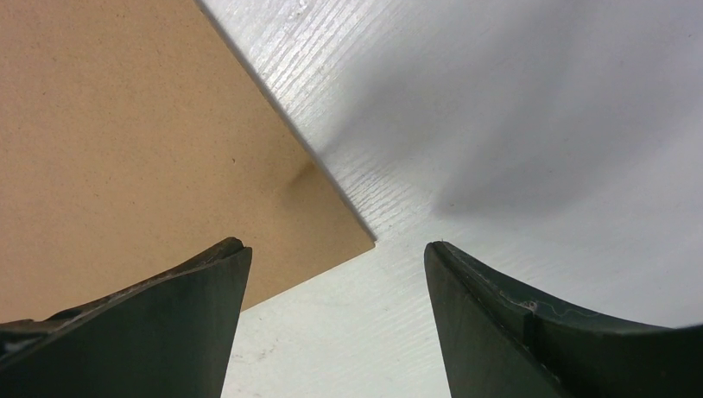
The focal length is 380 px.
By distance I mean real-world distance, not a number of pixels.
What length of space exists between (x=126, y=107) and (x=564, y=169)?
0.617 ft

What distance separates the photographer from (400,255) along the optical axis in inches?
7.04

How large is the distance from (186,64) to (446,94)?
105 mm

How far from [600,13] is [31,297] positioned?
351 millimetres

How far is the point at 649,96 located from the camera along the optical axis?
0.129 m

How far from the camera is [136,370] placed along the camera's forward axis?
0.226 feet

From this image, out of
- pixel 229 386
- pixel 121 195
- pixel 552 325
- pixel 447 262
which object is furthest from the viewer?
pixel 229 386

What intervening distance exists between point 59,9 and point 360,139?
0.136 metres

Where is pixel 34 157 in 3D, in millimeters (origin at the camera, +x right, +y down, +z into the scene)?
(-165, -22, 190)

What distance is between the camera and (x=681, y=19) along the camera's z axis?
11.8cm

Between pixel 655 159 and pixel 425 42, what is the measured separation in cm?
9.4

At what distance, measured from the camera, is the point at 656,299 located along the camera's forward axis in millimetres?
166

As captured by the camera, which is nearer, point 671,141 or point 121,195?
point 671,141

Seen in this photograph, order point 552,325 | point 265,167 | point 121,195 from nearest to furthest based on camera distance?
point 552,325, point 265,167, point 121,195

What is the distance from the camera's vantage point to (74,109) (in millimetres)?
172

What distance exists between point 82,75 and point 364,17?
0.129 m

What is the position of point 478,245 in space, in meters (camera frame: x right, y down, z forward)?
(0.057, 0.021, 0.169)

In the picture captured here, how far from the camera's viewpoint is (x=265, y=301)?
211mm

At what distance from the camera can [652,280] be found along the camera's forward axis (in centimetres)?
16.2

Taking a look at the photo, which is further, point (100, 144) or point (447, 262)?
point (100, 144)

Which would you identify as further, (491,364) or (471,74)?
(471,74)

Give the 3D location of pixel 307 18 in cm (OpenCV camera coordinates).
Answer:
(-1.6, -6.6, 13.6)

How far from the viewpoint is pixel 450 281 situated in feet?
0.387
